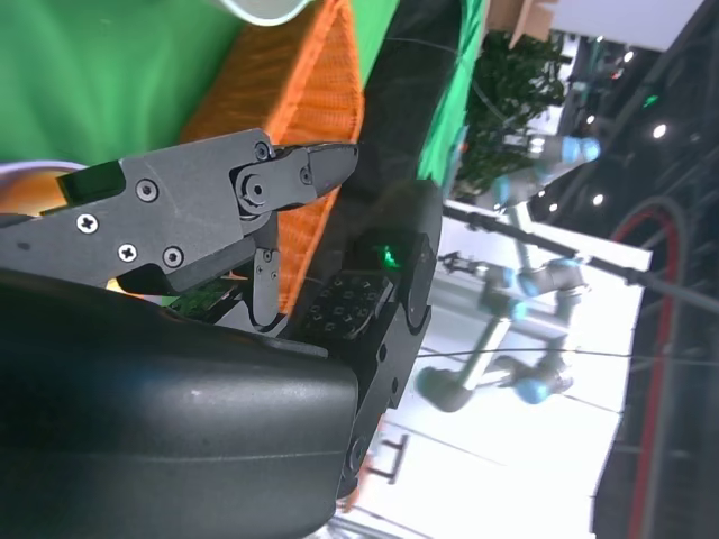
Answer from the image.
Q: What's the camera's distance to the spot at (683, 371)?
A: 133.4 inches
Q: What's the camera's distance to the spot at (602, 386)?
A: 71.9 inches
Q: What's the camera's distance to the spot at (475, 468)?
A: 71.7 inches
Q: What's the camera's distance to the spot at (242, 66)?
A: 14.2 inches
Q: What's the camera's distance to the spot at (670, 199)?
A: 176.6 inches
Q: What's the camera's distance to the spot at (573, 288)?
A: 67.0 inches
